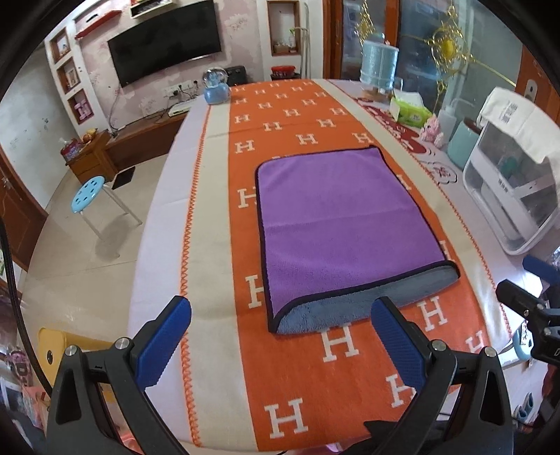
* **point (419, 84) distance from lens:** 58.4 cm
* **point (284, 79) camera depth:** 147.1 cm
* **point (236, 204) depth:** 36.8 cm
* **estimated 3D distance, point (284, 79) to point (327, 316):** 188.9 cm
* **distance between point (303, 378) and point (432, 157):** 58.8 cm
